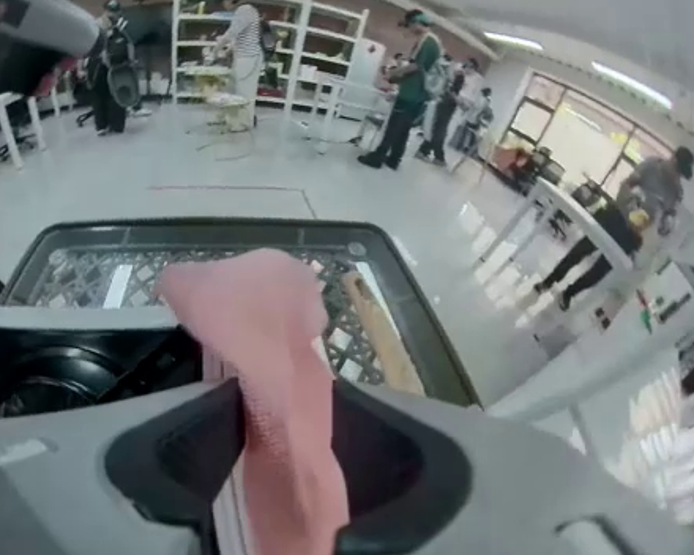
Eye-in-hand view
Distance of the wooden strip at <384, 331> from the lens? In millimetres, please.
234 mm

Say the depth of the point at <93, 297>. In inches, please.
8 in

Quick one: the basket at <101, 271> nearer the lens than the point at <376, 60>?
Yes

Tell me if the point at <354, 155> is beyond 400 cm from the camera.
No

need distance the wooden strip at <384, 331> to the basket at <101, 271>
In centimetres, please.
37 cm

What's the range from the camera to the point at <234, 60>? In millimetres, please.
1761 mm

